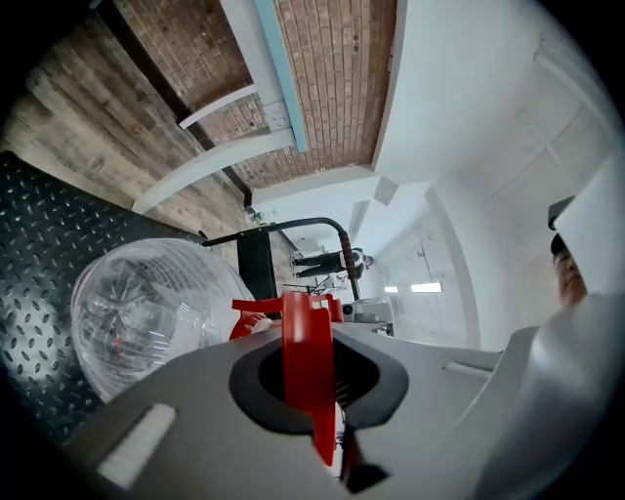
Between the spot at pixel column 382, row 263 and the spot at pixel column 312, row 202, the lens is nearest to the spot at pixel column 312, row 202.
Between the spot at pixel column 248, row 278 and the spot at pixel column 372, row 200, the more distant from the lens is the spot at pixel column 372, row 200.
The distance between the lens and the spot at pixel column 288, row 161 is 1149 millimetres.
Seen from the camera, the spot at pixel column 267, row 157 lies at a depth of 1064 millimetres.
